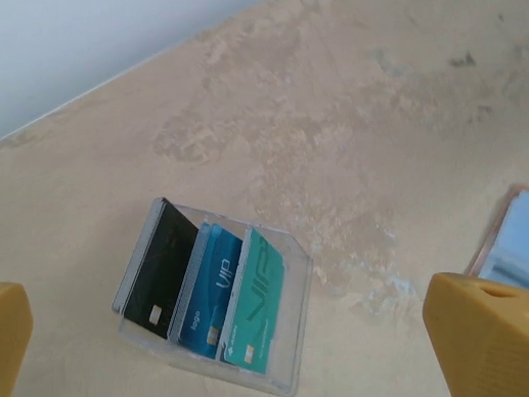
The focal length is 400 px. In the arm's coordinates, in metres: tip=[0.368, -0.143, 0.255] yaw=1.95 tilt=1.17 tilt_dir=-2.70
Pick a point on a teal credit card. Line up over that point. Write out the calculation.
Teal credit card: at (247, 348)
Spot straight below the gripper: below the picture
Gap right in the picture ≈ -0.011 m
Gap up in the picture ≈ 0.038 m
Picture right, in the arm's axes = (cos(yaw), sin(yaw)) = (cos(1.95), sin(1.95)) = (-0.370, 0.929)
Picture up, in the arm's axes = (-sin(yaw), cos(yaw)) = (-0.929, -0.370)
Move = gap right × picture right + gap up × picture up = -0.011 × (-0.370, 0.929) + 0.038 × (-0.929, -0.370) = (-0.031, -0.024) m
Goal = tip + move = (0.368, -0.143) + (-0.031, -0.024) = (0.337, -0.167) m
Length of the move = √((-0.031)² + (-0.024)²) = 0.039 m
Lined up already (within 0.02 m)? 0.039 ≥ 0.02, so no
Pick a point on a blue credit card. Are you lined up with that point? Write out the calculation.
Blue credit card: at (213, 289)
Spot straight below the gripper: below the picture
Gap right in the picture ≈ -0.032 m
Gap up in the picture ≈ 0.073 m
Picture right, in the arm's axes = (cos(yaw), sin(yaw)) = (cos(1.95), sin(1.95)) = (-0.370, 0.929)
Picture up, in the arm's axes = (-sin(yaw), cos(yaw)) = (-0.929, -0.370)
Move = gap right × picture right + gap up × picture up = -0.032 × (-0.370, 0.929) + 0.073 × (-0.929, -0.370) = (-0.056, -0.057) m
Goal = tip + move = (0.368, -0.143) + (-0.056, -0.057) = (0.312, -0.200) m
Length of the move = √((-0.056)² + (-0.057)²) = 0.080 m
Lined up (within 0.02 m)? 0.080 ≥ 0.02, so no
